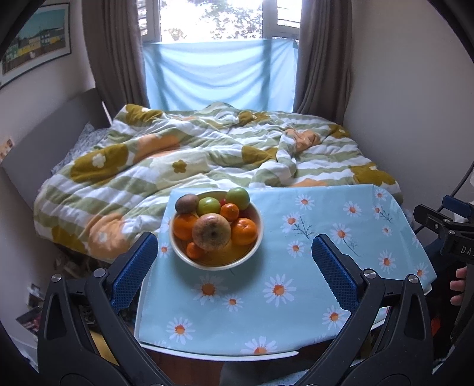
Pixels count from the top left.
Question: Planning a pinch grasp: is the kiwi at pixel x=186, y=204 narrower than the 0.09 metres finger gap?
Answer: Yes

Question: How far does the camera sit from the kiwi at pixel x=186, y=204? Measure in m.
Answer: 0.361

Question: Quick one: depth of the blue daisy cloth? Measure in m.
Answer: 0.277

